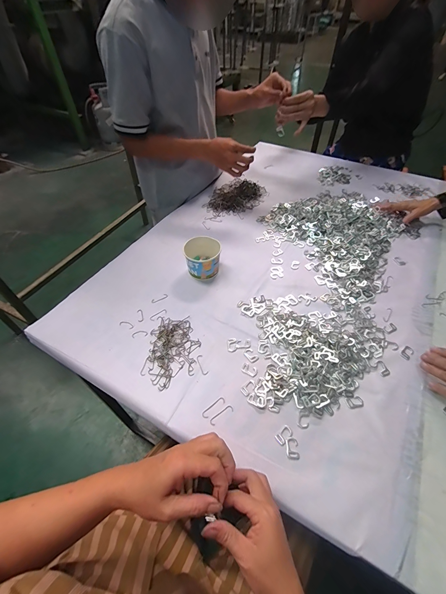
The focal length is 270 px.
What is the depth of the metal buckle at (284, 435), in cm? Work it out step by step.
Endpoints: (277, 442), (291, 429)
Real size ≈ 3.2 cm
Apparent size = √((291 - 277)² + (442 - 429)²) = 19 px
Depth = focal length × real size / apparent size = 270 × 3.2 / 19 = 45.5 cm
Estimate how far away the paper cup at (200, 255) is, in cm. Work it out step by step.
Endpoints: (202, 236), (202, 280)
Real size ≈ 11.3 cm
Apparent size = 280 - 236 = 44 px
Depth = focal length × real size / apparent size = 270 × 11.3 / 44 = 69.3 cm
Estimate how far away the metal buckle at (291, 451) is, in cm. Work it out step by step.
Endpoints: (288, 438), (295, 460)
Real size ≈ 3.7 cm
Apparent size = √((295 - 288)² + (460 - 438)²) = 23 px
Depth = focal length × real size / apparent size = 270 × 3.7 / 23 = 43.4 cm
